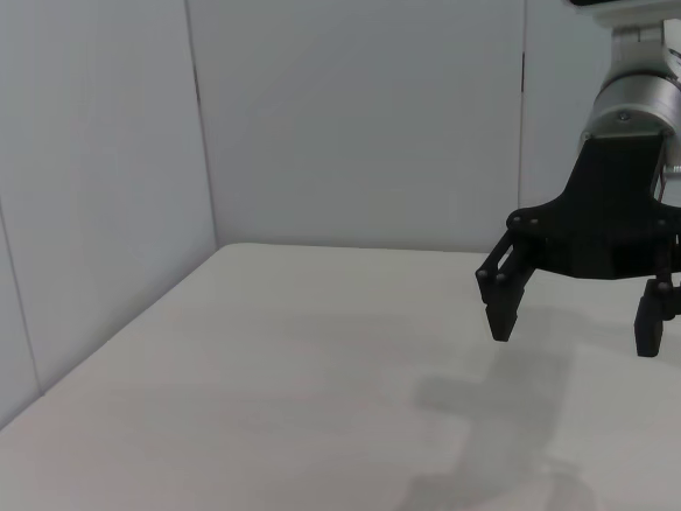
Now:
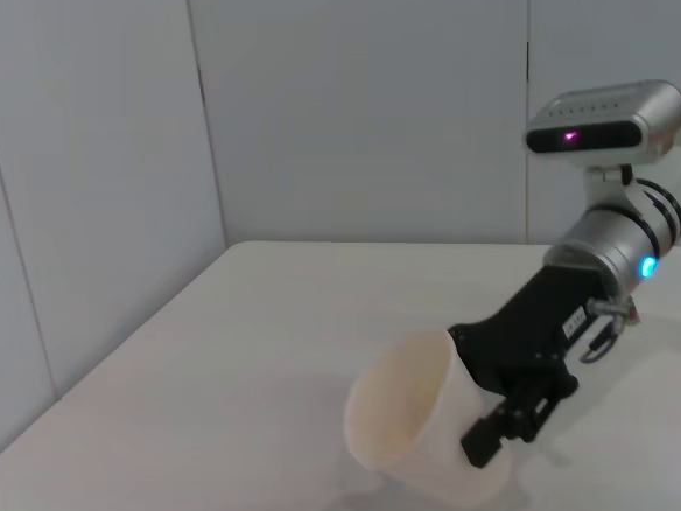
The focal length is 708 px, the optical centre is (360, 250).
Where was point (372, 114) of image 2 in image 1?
[367, 120]
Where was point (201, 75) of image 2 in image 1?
[197, 75]
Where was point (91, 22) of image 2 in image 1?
[88, 18]
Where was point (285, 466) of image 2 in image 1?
[267, 466]
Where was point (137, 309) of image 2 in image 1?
[124, 307]
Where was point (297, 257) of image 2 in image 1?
[288, 259]
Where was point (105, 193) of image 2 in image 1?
[96, 189]
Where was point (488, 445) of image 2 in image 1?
moved
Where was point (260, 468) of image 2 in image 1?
[242, 468]
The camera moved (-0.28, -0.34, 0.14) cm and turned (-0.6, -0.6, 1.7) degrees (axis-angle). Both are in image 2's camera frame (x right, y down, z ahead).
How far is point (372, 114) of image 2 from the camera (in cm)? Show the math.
In image 1: (367, 120)
Lens distortion: small
Corrected for the turn = (367, 120) rotated by (0.6, 0.6, -1.7) degrees = (370, 112)
Parallax in x = 370 - 372 = -2 px, too small to triangulate
Estimated depth ~ 84.7 cm
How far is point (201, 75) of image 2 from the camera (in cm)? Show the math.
In image 1: (197, 75)
Lens distortion: small
Corrected for the turn = (197, 75) rotated by (0.6, 0.6, -1.7) degrees = (199, 72)
Parallax in y = 72 - 75 = -3 px, too small to triangulate
Estimated depth ~ 86.5 cm
